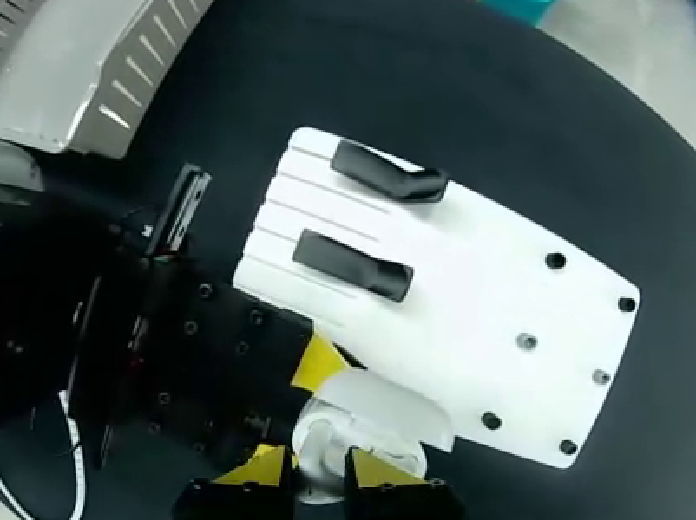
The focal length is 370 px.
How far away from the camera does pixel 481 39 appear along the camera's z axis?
25.6cm

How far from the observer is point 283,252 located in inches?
9.28

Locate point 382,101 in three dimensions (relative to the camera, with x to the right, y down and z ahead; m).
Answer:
(0.027, -0.118, 0.252)

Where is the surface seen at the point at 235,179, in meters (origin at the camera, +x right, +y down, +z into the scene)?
(-0.079, -0.059, 0.249)

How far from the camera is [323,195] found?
9.37 inches

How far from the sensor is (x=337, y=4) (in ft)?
0.85

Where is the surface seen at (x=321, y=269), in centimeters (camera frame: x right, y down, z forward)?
(-1.5, 0.5, 21.1)

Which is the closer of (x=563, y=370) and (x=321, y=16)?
(x=563, y=370)

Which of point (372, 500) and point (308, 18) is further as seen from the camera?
point (308, 18)

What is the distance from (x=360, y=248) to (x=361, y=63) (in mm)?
147

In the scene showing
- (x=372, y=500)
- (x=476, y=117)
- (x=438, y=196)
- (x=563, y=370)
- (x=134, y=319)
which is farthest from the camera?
(x=476, y=117)

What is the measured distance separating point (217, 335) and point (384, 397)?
0.06 m

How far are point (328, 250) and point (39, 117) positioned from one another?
34.6 centimetres

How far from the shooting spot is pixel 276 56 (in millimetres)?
256

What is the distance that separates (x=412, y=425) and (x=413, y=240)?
148 millimetres

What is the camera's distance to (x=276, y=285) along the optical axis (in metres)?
0.23

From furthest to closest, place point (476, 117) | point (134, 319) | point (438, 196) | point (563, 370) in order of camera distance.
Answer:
point (476, 117), point (563, 370), point (438, 196), point (134, 319)

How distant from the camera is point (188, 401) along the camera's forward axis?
0.12 meters

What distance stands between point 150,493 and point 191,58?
37.8cm

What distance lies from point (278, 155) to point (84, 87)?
0.23 m

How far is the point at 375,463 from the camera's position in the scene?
3.54 inches

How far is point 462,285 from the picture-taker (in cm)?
23.3

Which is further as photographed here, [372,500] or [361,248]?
[361,248]
